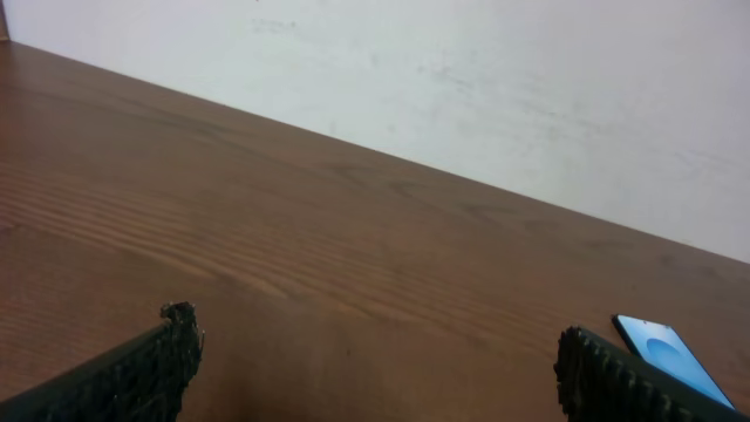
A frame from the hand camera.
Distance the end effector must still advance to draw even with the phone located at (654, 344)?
22.3 centimetres more.

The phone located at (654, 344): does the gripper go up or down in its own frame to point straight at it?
You'd move down.

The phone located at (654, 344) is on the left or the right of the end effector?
It's right for the phone located at (654, 344).

